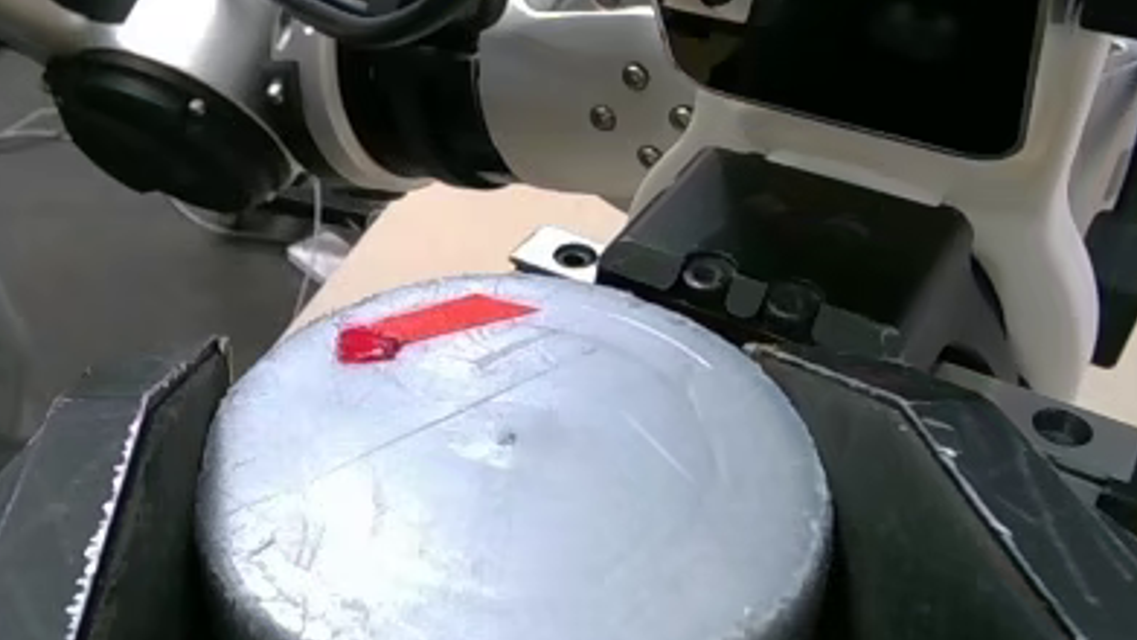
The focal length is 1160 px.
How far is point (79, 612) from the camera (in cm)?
6.1
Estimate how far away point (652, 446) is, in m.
0.085
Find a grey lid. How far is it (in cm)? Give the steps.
Pixel: (519, 554)
Edge pixels: (202, 535), (830, 535)
Apparent size = 830 − 202 = 628 px
Physical size ≈ 4.3 cm
Depth = focal length × physical size ÷ apparent size = 1160 × 4.3 ÷ 628 = 7.9 cm
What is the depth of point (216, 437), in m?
0.085
